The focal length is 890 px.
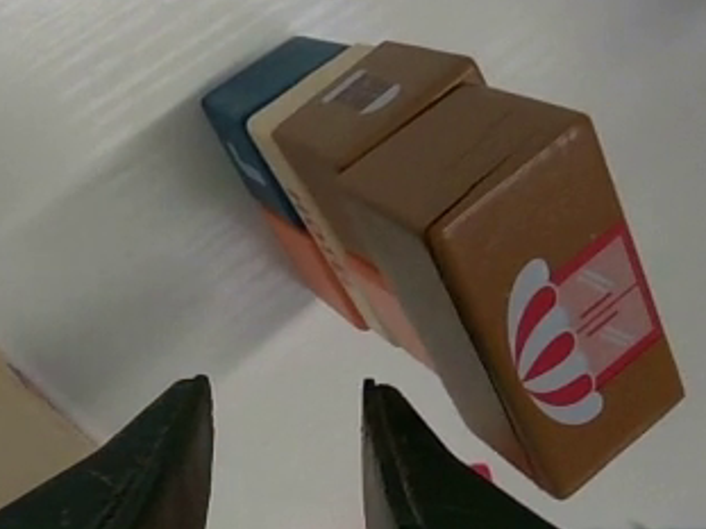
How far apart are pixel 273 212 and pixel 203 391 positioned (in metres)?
0.072

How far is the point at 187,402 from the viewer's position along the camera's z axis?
0.130 metres

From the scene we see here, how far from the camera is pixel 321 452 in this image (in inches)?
9.95

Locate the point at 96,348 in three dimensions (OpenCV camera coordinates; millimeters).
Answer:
(-62, 20, 212)

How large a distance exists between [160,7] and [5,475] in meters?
0.110

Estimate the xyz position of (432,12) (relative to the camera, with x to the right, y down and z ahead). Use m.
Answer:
(0.020, -0.063, 0.226)

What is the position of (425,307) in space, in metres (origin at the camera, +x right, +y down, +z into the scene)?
(0.011, 0.007, 0.140)

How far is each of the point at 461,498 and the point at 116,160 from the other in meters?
0.135

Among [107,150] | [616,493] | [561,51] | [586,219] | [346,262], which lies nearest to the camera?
[586,219]

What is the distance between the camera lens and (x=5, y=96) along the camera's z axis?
0.185m

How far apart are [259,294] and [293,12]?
0.229 ft

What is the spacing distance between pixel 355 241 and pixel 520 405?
43 mm

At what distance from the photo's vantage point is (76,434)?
0.204m

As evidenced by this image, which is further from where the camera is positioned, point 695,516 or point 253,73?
point 695,516

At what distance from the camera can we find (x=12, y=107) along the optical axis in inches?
7.36

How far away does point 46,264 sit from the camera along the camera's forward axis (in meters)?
0.200

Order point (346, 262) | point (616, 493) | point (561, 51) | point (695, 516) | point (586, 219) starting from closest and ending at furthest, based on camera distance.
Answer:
point (586, 219) → point (346, 262) → point (561, 51) → point (616, 493) → point (695, 516)

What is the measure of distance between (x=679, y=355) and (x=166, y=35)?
209 mm

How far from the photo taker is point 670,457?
1.074 feet

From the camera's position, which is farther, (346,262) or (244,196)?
(244,196)

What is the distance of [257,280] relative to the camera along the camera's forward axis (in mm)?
227

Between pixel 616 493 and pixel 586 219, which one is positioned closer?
pixel 586 219

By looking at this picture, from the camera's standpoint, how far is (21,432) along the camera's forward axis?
0.643 ft
